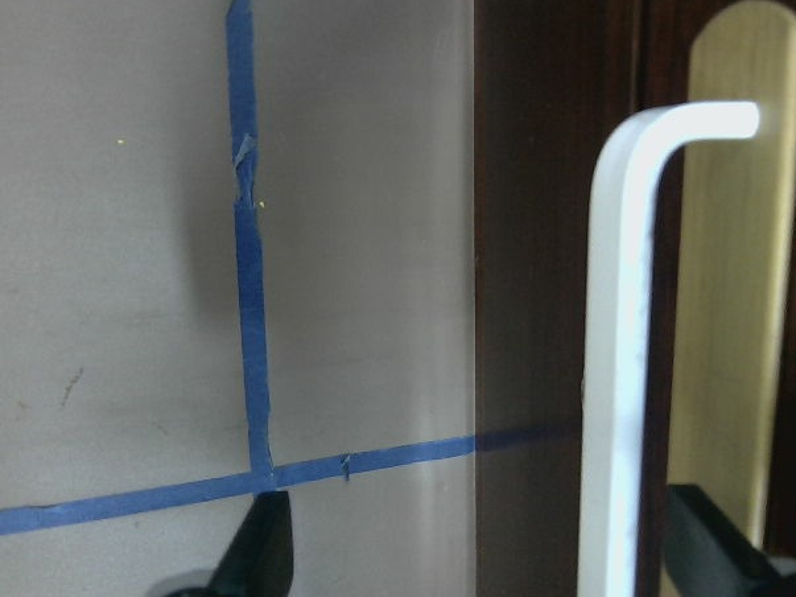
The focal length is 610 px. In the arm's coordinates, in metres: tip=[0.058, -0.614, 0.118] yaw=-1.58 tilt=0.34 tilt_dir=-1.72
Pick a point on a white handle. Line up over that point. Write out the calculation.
White handle: pixel (621, 359)
Where the gripper would land: (362, 368)
Offset right in the picture ≈ 0.021 m
Offset up in the picture ≈ 0.045 m
Picture right, in the arm's axes = (cos(yaw), sin(yaw)) = (cos(-1.58), sin(-1.58)) = (-0.009, -1.000)
Picture up, in the arm's axes = (-sin(yaw), cos(yaw)) = (1.000, -0.009)
Move = offset right × picture right + offset up × picture up = 0.021 × (-0.009, -1.000) + 0.045 × (1.000, -0.009) = (0.045, -0.021) m
Target = tip + move = (0.058, -0.614) + (0.045, -0.021) = (0.103, -0.635) m
Distance to move = √(0.045² + (-0.021)²) = 0.050 m
Lined up to begin with (within 0.02 m)? 0.050 ≥ 0.02, so no
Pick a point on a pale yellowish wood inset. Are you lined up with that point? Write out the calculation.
Pale yellowish wood inset: pixel (746, 227)
Where the gripper would land: (362, 368)
Offset right in the picture ≈ 0.046 m
Offset up in the picture ≈ 0.072 m
Picture right, in the arm's axes = (cos(yaw), sin(yaw)) = (cos(-1.58), sin(-1.58)) = (-0.009, -1.000)
Picture up, in the arm's axes = (-sin(yaw), cos(yaw)) = (1.000, -0.009)
Move = offset right × picture right + offset up × picture up = 0.046 × (-0.009, -1.000) + 0.072 × (1.000, -0.009) = (0.072, -0.047) m
Target = tip + move = (0.058, -0.614) + (0.072, -0.047) = (0.130, -0.661) m
Distance to move = √(0.072² + (-0.047)²) = 0.086 m
Lined up (within 0.02 m)? 0.086 ≥ 0.02, so no
